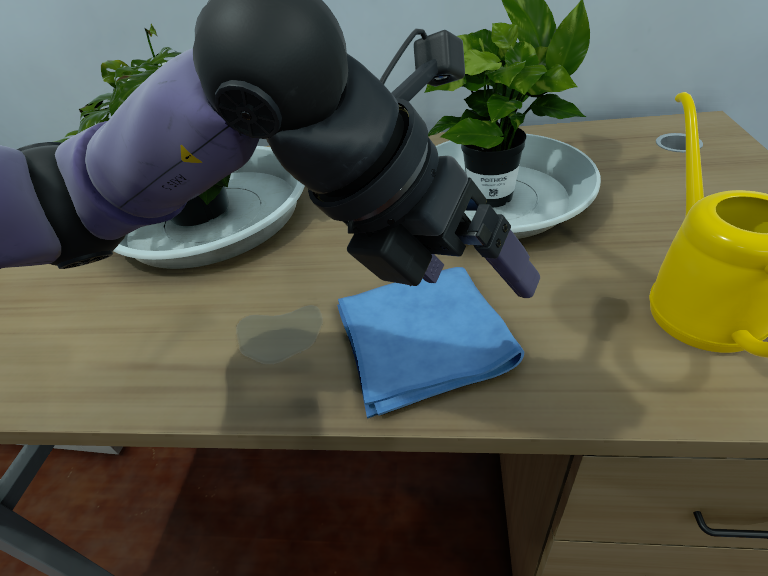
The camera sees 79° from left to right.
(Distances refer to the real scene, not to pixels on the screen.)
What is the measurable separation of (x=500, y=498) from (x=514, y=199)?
758 mm

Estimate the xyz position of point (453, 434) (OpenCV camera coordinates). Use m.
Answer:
(0.059, 0.124, 0.391)

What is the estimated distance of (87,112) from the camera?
59.4cm

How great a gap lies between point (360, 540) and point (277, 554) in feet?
0.622

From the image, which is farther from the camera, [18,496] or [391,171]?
[18,496]

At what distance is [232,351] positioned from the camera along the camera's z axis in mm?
491

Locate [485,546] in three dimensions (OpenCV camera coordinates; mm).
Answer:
(221, 562, 1004)

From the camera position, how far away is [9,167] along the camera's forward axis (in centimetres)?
26.1

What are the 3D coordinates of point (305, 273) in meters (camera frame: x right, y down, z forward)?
(-0.098, -0.018, 0.575)

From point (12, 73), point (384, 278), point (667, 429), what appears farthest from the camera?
point (12, 73)

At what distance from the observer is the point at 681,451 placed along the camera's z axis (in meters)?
0.374

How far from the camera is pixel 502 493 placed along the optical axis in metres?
1.083

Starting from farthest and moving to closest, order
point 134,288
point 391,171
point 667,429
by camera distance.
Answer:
point 134,288
point 667,429
point 391,171

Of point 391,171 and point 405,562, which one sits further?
point 405,562

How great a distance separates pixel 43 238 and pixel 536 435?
0.378 m

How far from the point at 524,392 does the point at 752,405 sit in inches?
7.08

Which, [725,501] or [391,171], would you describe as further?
[725,501]

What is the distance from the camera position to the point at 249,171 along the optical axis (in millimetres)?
793

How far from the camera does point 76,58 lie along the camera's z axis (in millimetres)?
828

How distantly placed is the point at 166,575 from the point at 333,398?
3.029 feet

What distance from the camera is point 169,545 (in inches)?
42.68

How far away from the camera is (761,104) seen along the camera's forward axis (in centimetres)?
78.6

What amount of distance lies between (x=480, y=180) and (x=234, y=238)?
1.054 ft
